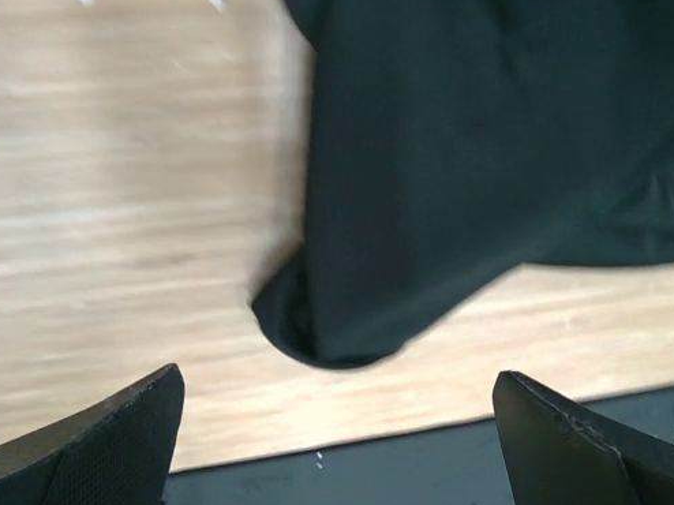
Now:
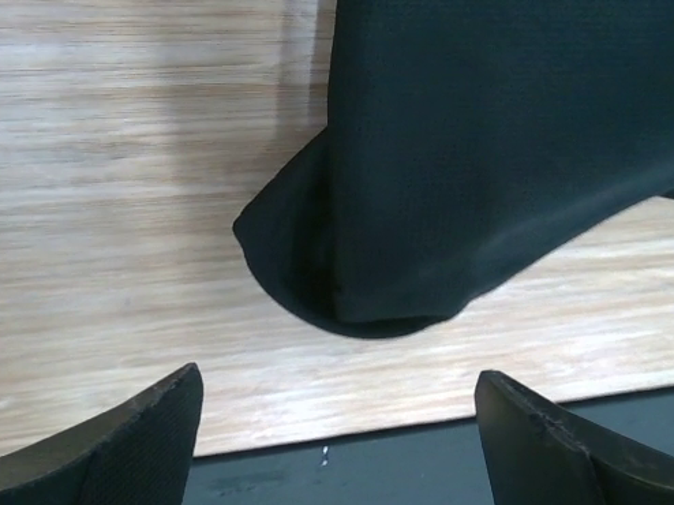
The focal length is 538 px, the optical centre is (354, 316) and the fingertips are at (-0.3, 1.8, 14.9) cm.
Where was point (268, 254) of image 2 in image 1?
[271, 320]
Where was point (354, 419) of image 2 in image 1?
[338, 431]
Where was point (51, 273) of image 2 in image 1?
[129, 337]
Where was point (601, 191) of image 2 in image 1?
[493, 257]
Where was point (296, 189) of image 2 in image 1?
[289, 280]
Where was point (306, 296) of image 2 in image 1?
[296, 344]
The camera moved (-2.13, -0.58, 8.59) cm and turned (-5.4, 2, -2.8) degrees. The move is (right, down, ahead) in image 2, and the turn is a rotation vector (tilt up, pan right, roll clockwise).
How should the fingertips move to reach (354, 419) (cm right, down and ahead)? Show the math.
Same point in image 1: (338, 431)
Lens distortion: small
Corrected for the turn = (338, 431) rotated by (5.4, -2, 2.8) degrees = (315, 378)
Disparity in y = 378 - 419 = -41 px
Pixels from centre = 378 - 316 = 62 px
Depth = (focal length * move down - pixels from centre * move ahead) / disparity = (538 * (-0.58) - 62 * 8.59) / (-41) = (-312.04 - 532.58) / (-41) = -844.62 / (-41) = 20.6 cm
Right of the camera = (x - centre x) * depth / focal length = (354 - 354) * 20.6 / 538 = 0.0 cm
Down from the camera = (y - centre y) * depth / focal length = (419 - 316) * 20.6 / 538 = 3.9 cm
Offset = (right, down, depth) - fingertips = (0.0, 3.9, 20.6) - (-0.3, 1.8, 14.9) = (0.3, 2.1, 5.7) cm
Between the fingers? no
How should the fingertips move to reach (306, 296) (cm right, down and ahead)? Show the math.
Same point in image 1: (296, 344)
Lens distortion: small
Corrected for the turn = (296, 344) rotated by (5.4, -2, 2.8) degrees = (277, 290)
Disparity in x = 277 - 306 = -29 px
Pixels from centre = 277 - 354 = -77 px
Depth = (focal length * move right - pixels from centre * move ahead) / disparity = (538 * (-2.13) - (-77) * 8.59) / (-29) = (-1145.94 - (-661.43)) / (-29) = -484.51 / (-29) = 16.7 cm
Right of the camera = (x - centre x) * depth / focal length = (306 - 354) * 16.7 / 538 = -1.5 cm
Down from the camera = (y - centre y) * depth / focal length = (296 - 316) * 16.7 / 538 = -0.6 cm
Offset = (right, down, depth) - fingertips = (-1.5, -0.6, 16.7) - (-0.3, 1.8, 14.9) = (-1.2, -2.4, 1.8) cm
Between the fingers? no
